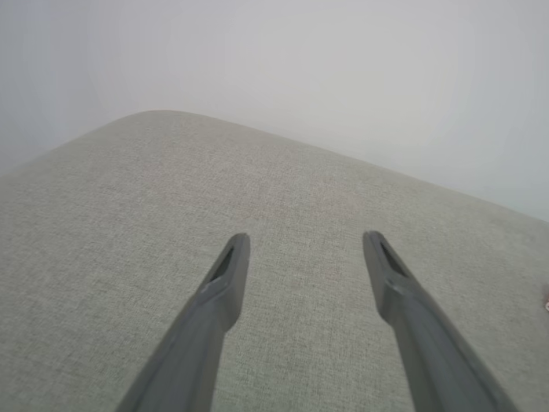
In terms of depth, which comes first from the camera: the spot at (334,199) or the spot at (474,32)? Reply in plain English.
The closer one is the spot at (334,199).
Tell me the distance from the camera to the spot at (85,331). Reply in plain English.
The spot at (85,331) sits about 18.0cm away.
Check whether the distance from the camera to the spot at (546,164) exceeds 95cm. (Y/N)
N
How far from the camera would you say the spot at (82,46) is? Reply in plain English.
Looks like 62.8cm.
